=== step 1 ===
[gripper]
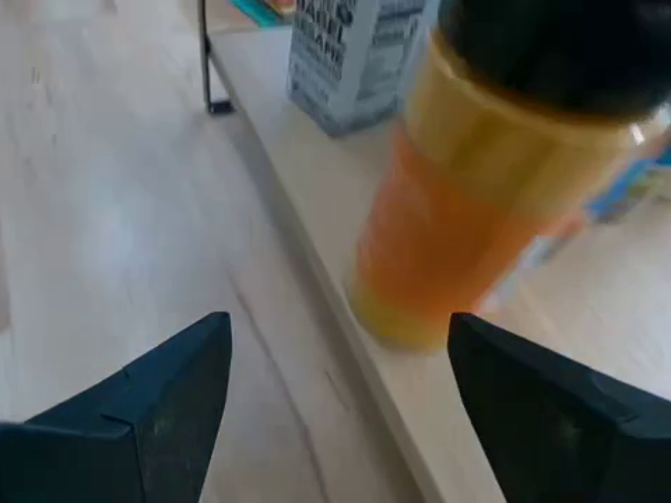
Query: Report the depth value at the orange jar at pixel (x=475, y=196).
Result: Approximately 0.094 m.
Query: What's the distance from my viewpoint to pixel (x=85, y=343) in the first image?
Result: Around 0.170 m.
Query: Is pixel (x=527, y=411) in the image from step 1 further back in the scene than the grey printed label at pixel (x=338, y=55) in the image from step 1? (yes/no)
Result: No.
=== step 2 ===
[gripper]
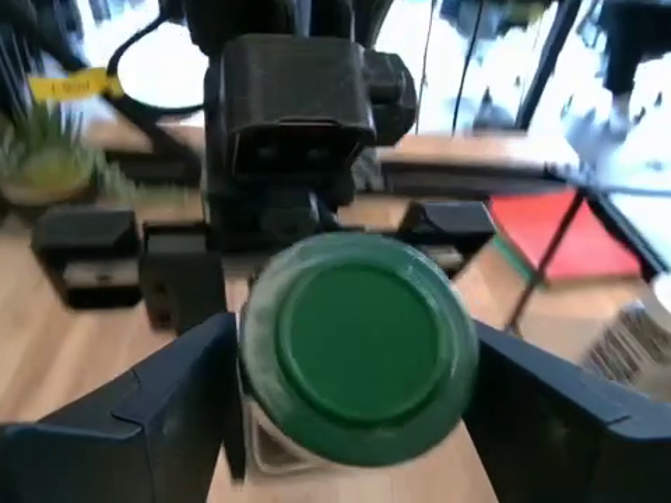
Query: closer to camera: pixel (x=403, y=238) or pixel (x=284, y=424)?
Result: Pixel (x=284, y=424) is closest.
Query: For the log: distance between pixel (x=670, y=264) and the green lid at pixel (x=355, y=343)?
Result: About 0.576 m.
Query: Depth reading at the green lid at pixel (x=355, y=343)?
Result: It's about 0.079 m away.
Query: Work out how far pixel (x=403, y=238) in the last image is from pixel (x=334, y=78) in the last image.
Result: I'd say 0.084 m.
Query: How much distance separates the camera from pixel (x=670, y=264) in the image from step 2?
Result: About 0.526 m from the camera.
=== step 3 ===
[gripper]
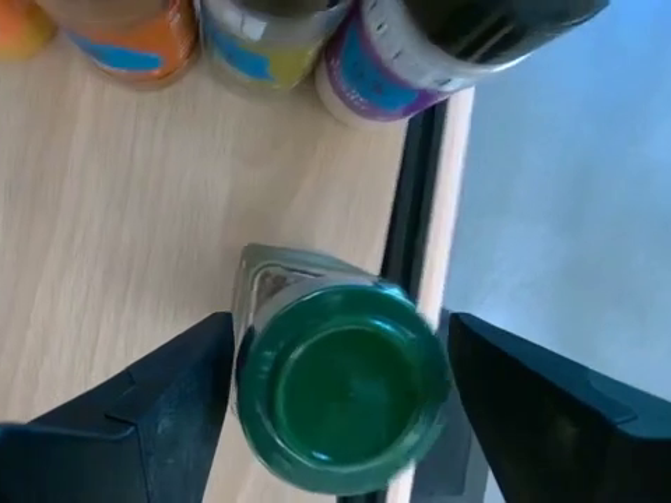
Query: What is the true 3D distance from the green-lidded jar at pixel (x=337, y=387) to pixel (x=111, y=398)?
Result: approx 0.042 m
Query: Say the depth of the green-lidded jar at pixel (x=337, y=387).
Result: The camera is 0.088 m from the green-lidded jar at pixel (x=337, y=387).
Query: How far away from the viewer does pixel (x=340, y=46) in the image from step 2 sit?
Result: That's 0.148 m.
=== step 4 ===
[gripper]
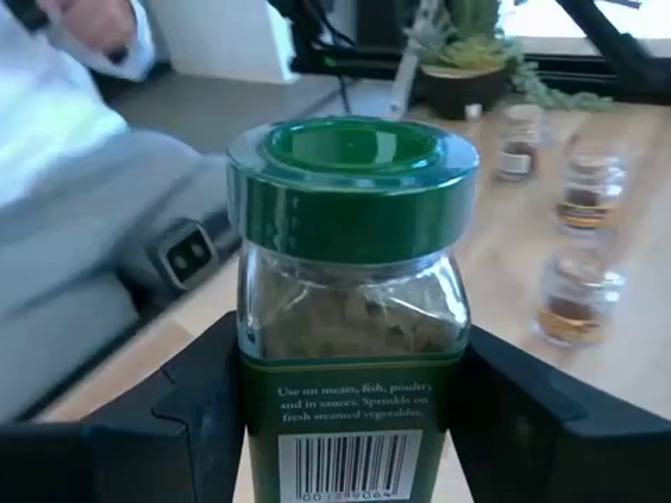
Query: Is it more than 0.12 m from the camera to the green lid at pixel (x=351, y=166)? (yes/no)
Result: No.
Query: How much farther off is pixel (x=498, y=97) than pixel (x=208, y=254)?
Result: It's 0.132 m farther away.
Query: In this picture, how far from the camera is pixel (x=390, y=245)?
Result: About 0.068 m.
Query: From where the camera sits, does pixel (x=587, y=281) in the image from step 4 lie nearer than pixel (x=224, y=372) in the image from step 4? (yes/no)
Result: No.
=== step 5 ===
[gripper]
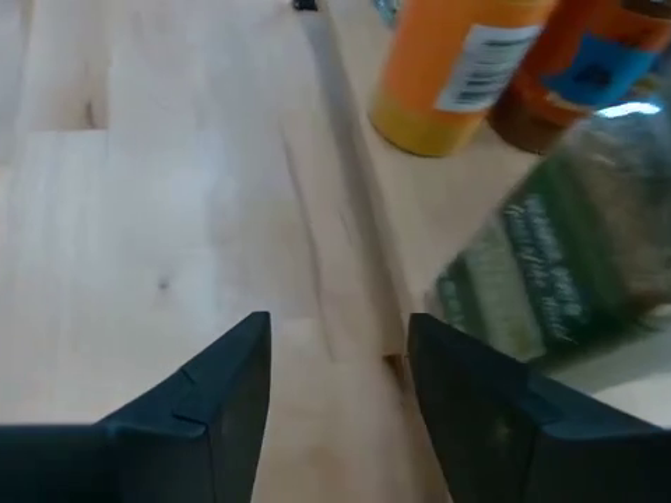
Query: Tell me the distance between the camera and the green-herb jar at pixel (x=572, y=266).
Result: Estimated at 0.094 m.
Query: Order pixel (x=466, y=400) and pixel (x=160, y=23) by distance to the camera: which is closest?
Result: Pixel (x=466, y=400) sits closer.
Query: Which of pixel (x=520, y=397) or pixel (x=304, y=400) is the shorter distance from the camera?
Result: Pixel (x=520, y=397), by the look of it.
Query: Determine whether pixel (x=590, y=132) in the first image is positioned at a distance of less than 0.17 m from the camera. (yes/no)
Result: Yes.
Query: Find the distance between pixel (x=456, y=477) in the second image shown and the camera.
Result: It's about 0.340 m away.
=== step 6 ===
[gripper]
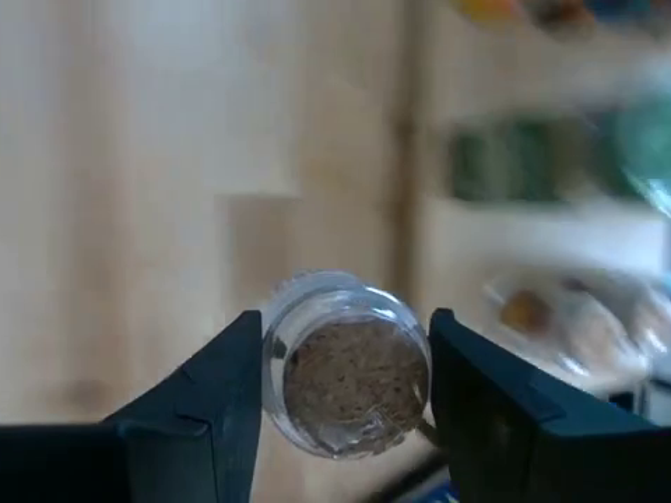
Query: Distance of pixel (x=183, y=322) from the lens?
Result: Its depth is about 0.254 m.
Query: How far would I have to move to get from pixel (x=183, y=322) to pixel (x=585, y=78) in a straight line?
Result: 0.281 m or so.
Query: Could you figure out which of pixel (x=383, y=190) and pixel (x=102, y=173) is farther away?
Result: I'd go with pixel (x=383, y=190).
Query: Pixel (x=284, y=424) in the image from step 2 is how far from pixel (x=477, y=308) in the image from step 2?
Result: It's about 0.422 m.
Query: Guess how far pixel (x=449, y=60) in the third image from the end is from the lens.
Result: Estimated at 0.502 m.
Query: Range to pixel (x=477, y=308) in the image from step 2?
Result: About 0.468 m from the camera.
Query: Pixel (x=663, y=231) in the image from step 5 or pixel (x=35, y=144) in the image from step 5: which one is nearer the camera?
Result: Pixel (x=663, y=231) in the image from step 5 is in front.
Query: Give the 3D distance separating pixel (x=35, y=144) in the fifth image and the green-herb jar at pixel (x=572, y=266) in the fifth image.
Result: Roughly 0.229 m.
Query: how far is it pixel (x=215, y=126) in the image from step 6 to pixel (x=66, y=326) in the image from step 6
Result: Best guess: 0.136 m.
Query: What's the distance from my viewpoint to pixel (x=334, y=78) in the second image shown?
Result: Estimated at 0.144 m.
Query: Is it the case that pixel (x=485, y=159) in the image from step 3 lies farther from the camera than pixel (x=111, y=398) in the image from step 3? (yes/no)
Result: Yes.
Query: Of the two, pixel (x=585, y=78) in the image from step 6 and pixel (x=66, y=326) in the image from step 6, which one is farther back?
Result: Pixel (x=585, y=78) in the image from step 6 lies farther out.
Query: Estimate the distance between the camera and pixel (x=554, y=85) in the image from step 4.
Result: Approximately 0.540 m.
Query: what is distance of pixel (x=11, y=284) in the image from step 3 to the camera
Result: 0.167 m from the camera.
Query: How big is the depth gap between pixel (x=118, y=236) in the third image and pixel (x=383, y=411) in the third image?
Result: 0.085 m, approximately.
